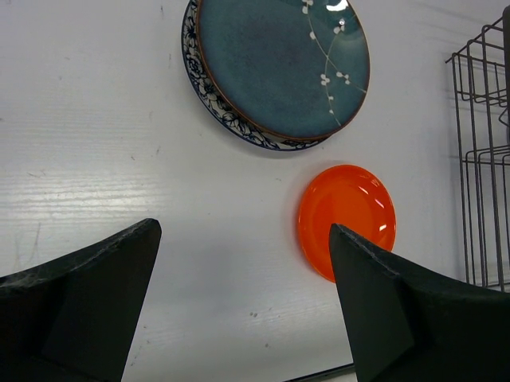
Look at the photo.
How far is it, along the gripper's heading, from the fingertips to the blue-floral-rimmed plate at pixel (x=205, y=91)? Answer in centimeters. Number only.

19.9

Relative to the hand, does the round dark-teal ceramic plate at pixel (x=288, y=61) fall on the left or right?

right

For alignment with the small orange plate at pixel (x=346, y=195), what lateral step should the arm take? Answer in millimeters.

right 122

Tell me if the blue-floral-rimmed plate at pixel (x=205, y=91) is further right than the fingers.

no

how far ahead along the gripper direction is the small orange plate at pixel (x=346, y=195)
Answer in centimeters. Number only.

17.4

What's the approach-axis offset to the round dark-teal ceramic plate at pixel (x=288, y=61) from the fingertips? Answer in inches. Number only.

10.4

